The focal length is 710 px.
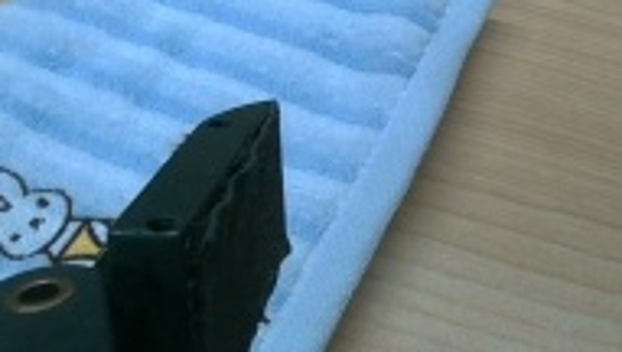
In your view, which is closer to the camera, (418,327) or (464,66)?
(418,327)

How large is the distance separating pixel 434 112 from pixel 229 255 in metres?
0.115

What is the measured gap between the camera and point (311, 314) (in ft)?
0.528

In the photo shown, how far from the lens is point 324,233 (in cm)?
17.2

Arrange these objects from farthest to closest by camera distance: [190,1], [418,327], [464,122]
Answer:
1. [190,1]
2. [464,122]
3. [418,327]

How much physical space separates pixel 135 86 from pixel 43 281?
5.45 inches

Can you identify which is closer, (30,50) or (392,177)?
(392,177)

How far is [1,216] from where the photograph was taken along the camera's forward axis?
18.8 cm

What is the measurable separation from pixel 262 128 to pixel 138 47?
0.431ft

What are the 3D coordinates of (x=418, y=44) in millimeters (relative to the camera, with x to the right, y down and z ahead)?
(31, -37, 196)

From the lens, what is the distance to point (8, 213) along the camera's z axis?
7.42 inches

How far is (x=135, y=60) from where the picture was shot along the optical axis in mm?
212

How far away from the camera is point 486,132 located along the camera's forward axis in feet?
0.653

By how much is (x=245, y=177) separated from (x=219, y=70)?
0.125 metres

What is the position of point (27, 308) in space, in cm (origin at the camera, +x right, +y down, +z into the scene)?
(-2.5, 1.2, 7.1)

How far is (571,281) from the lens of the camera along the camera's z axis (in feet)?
0.555

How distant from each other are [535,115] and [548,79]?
1.5cm

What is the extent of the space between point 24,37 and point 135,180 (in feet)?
0.214

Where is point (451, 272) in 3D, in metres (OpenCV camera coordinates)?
(0.035, 0.024, 0.176)

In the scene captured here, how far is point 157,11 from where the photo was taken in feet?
0.732

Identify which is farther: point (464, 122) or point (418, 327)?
point (464, 122)

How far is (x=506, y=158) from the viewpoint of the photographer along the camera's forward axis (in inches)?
7.58

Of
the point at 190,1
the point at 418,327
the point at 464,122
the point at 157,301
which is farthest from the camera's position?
the point at 190,1
